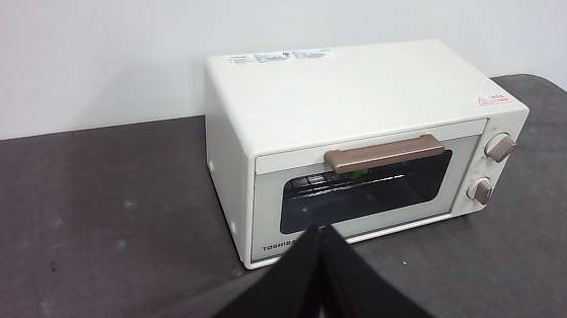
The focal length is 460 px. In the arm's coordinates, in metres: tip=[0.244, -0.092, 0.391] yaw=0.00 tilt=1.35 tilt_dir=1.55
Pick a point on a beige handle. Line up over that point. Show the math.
Beige handle: pixel (360, 158)
Where the gripper would land: below the picture
Error right in the picture ≈ 0.060 m
Error up in the picture ≈ 0.302 m
Picture right, in the arm's axes = (cos(yaw), sin(yaw)) = (cos(0.00), sin(0.00)) = (1.000, 0.000)
Picture up, in the arm's axes = (-sin(yaw), cos(yaw)) = (0.000, 1.000)
Move = error right × picture right + error up × picture up = 0.060 × (1.000, 0.000) + 0.302 × (0.000, 1.000) = (0.060, 0.302) m
New position = tip + move = (0.244, -0.092) + (0.060, 0.302) = (0.304, 0.210) m
Distance to move = √(0.060² + 0.302²) = 0.308 m
Lined up before the move (within 0.02 m)? 0.308 ≥ 0.02, so no
